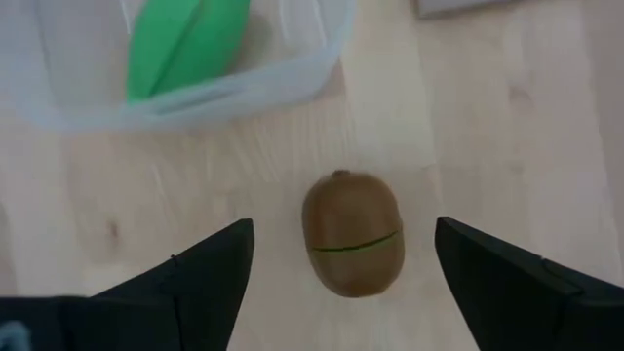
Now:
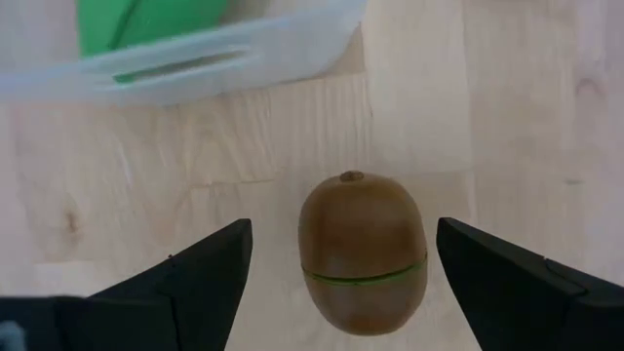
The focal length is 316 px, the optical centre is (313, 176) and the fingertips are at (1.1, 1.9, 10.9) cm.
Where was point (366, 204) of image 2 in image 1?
[353, 193]
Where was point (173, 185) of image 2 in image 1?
[197, 193]
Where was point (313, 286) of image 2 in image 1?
[315, 259]
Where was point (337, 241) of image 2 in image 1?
[332, 221]
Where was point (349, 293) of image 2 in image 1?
[344, 260]
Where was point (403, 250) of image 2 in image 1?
[384, 225]
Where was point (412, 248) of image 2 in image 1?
[389, 221]
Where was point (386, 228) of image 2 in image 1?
[370, 210]
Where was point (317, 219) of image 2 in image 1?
[315, 207]
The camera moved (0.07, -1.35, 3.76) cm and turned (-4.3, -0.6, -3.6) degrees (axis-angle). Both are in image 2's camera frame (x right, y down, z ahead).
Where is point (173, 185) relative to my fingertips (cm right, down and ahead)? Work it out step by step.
Same point in image 1: (197, 193)
Lens distortion: small
With the camera's turn undone = (197, 193) rotated by (4.3, 0.6, 3.6) degrees = (201, 162)
Shift in x = 201 - 173 = 28 px
Pixels from centre = 201 - 313 = -112 px
Depth = (focal length * move right - pixels from centre * move ahead) / shift = (316 * 0.07 - (-112) * 3.76) / 28 = (22.12 - (-421.12)) / 28 = 443.24 / 28 = 15.8 cm
Right of the camera = (x - centre x) * depth / focal length = (173 - 313) * 15.8 / 316 = -7.0 cm
Down from the camera = (y - centre y) * depth / focal length = (185 - 176) * 15.8 / 316 = 0.5 cm
Offset = (right, down, depth) - fingertips = (-7.0, 0.5, 15.8) - (1.1, 1.9, 10.9) = (-8.1, -1.4, 4.9) cm
Between the fingers? no
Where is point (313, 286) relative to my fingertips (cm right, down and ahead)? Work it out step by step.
Same point in image 1: (315, 259)
Lens distortion: small
With the camera's turn undone = (315, 259) rotated by (4.3, 0.6, 3.6) degrees = (314, 234)
Shift in y = 234 - 286 = -52 px
Pixels from centre = 234 - 176 = 58 px
Depth = (focal length * move down - pixels from centre * move ahead) / shift = (316 * (-1.35) - 58 * 3.76) / (-52) = (-426.6 - 218.08) / (-52) = -644.68 / (-52) = 12.4 cm
Right of the camera = (x - centre x) * depth / focal length = (313 - 313) * 12.4 / 316 = 0.0 cm
Down from the camera = (y - centre y) * depth / focal length = (286 - 176) * 12.4 / 316 = 4.3 cm
Offset = (right, down, depth) - fingertips = (0.0, 4.3, 12.4) - (1.1, 1.9, 10.9) = (-1.1, 2.4, 1.5) cm
Between the fingers? no
